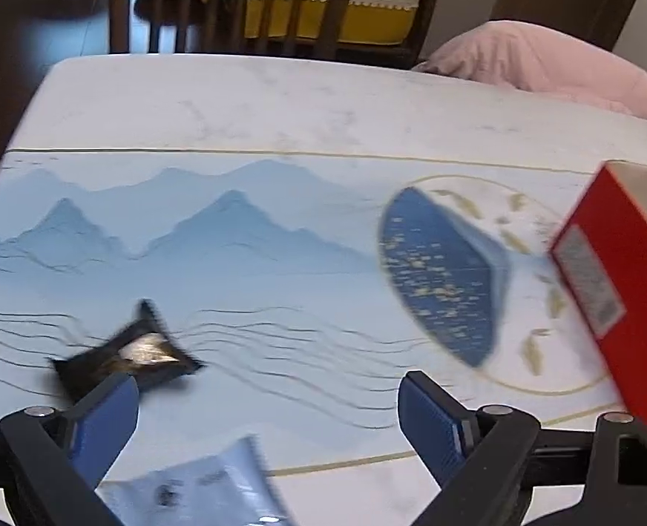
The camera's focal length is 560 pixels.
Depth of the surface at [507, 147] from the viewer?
0.619 m
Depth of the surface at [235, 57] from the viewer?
0.604 m
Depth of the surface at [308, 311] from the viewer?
0.382 m
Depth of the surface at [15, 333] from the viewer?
0.309 m
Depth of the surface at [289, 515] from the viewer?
0.268 m
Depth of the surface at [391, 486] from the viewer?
0.309 m
